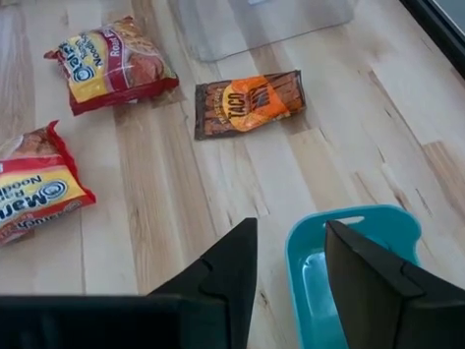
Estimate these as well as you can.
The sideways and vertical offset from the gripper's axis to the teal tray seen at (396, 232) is 0.097 meters right and 0.076 meters down.
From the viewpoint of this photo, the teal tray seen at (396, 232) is 0.257 meters away.
